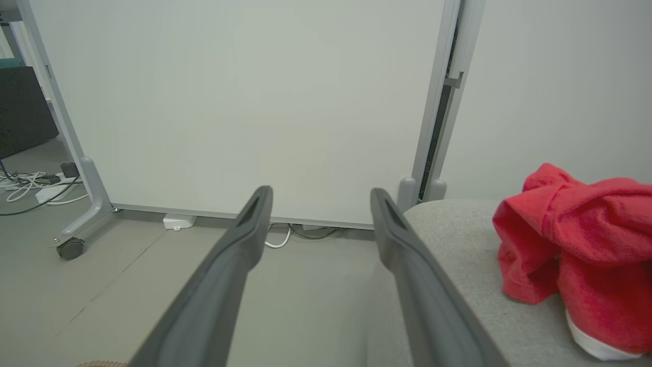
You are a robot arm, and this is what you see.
Query: Estimate how far from the lens the spot at (316, 74) is. [centimeters] Answer in a sentence.
Result: The z-distance from the camera to the spot at (316, 74) is 56.3 centimeters.
Query: From this vantage point, how far off is the spot at (333, 274) (centimeters)? Answer in a sentence.
Result: The estimated depth of the spot at (333, 274) from the camera is 67.6 centimeters.
Query: For this image, determine the depth of the spot at (208, 152). [centimeters] Answer in a sentence.
Result: The z-distance from the camera to the spot at (208, 152) is 68.9 centimeters.
Query: what depth is the spot at (88, 270) at
[centimeters] Answer in a sentence.
Result: Relative to the camera, the spot at (88, 270) sits at a depth of 66.2 centimeters.
Query: How far apart, point to point, are the spot at (316, 74) and the spot at (88, 270) (centimeters)? Answer in a sentence.
Result: Between the spot at (316, 74) and the spot at (88, 270), the distance is 81.0 centimeters.
Query: Along the viewing direction, how far away is the spot at (533, 207) (centimeters)? Answer in a sentence.
Result: The distance between the lens and the spot at (533, 207) is 18.1 centimeters.
